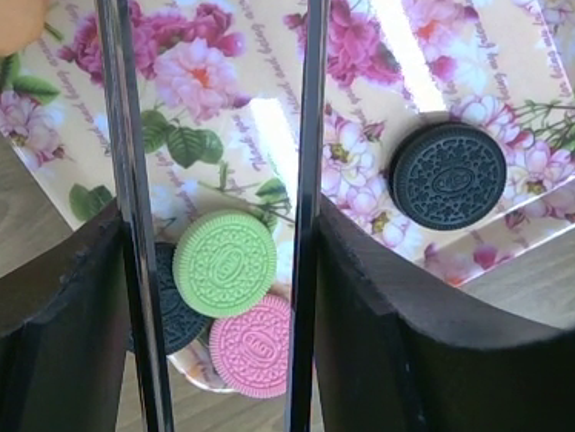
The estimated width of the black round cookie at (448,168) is 4.4 centimeters.
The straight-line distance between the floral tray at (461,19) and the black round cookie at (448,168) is 5.9 centimeters.
